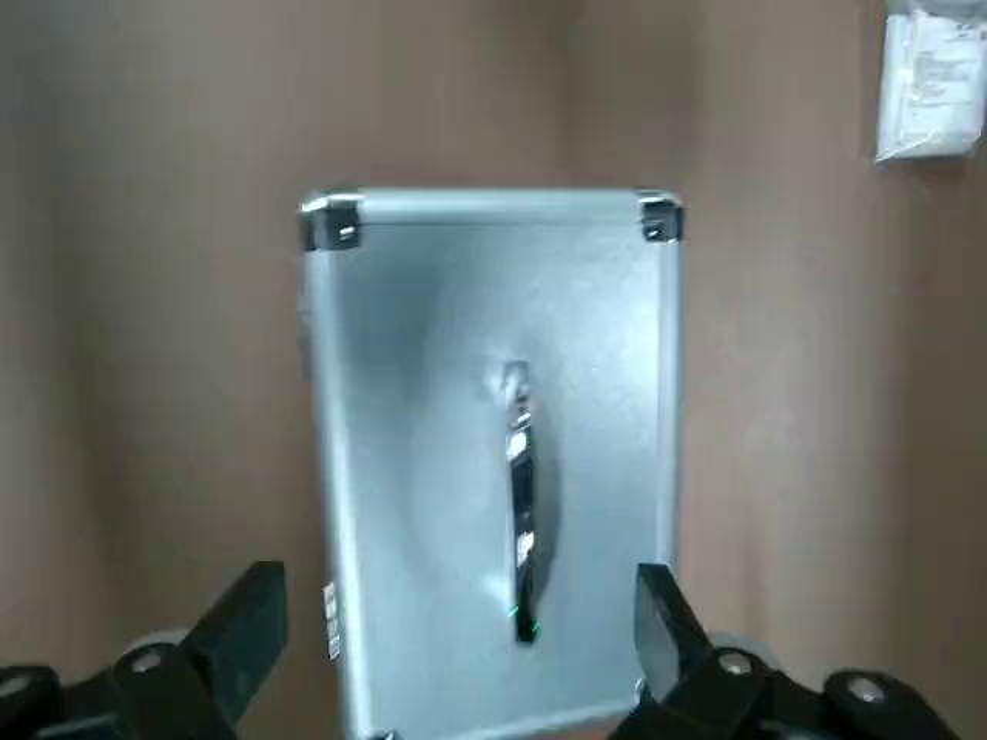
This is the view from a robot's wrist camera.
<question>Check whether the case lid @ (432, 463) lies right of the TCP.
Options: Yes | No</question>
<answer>No</answer>
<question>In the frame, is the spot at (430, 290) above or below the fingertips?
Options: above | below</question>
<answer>above</answer>
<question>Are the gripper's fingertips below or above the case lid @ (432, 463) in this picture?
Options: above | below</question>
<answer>below</answer>
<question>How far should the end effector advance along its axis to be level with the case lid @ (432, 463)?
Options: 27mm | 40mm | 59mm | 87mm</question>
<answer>87mm</answer>
